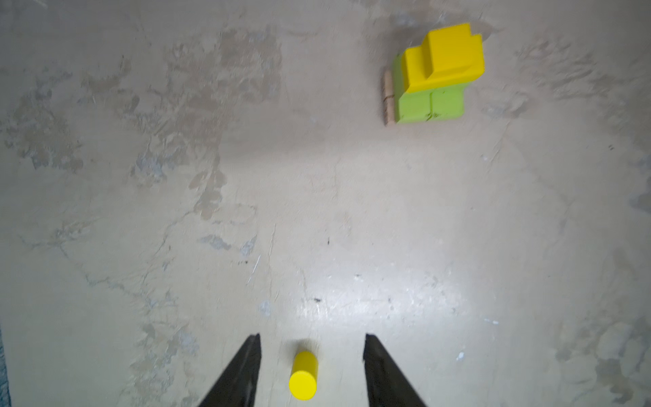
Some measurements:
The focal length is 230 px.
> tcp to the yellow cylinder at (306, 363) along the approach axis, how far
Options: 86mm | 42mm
86mm
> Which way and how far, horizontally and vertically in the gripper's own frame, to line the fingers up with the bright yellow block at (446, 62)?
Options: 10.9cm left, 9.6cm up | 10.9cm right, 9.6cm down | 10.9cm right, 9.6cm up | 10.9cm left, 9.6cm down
10.9cm right, 9.6cm up
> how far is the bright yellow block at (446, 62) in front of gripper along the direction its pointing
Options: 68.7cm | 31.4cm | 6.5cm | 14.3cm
14.3cm
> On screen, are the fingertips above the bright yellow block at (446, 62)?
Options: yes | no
no
